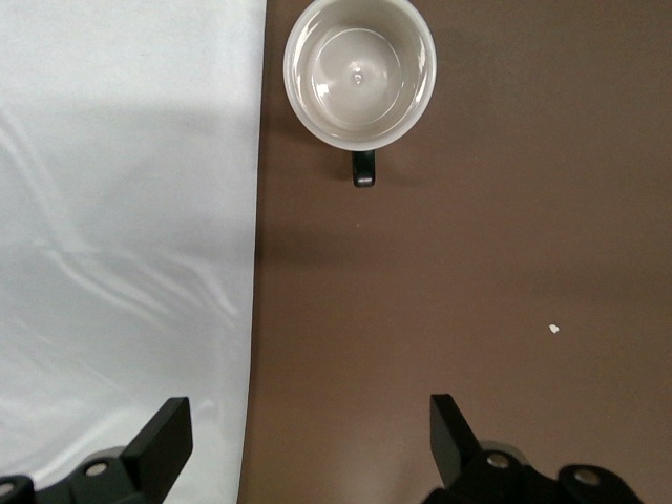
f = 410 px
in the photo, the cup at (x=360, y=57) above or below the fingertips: above
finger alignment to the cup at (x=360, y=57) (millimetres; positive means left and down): [-30, -197]
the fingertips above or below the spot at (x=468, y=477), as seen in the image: above
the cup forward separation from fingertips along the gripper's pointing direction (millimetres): 183
